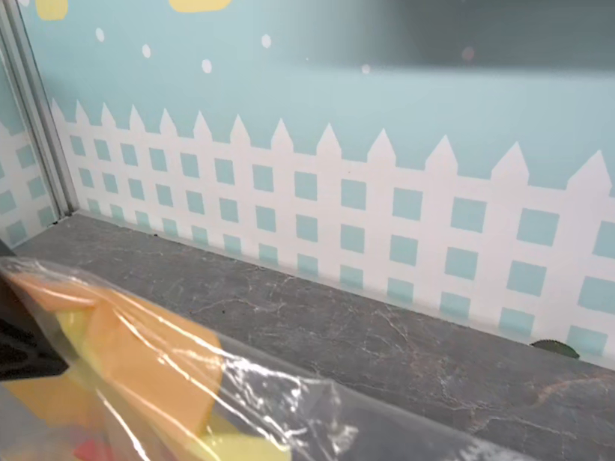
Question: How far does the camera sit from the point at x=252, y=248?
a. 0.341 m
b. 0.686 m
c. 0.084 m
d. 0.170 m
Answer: b. 0.686 m

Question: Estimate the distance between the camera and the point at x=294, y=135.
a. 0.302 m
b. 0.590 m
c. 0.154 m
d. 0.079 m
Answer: b. 0.590 m

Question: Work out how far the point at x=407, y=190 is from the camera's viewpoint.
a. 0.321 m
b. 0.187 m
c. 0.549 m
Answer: c. 0.549 m

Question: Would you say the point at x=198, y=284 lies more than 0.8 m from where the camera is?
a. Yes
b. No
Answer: b. No

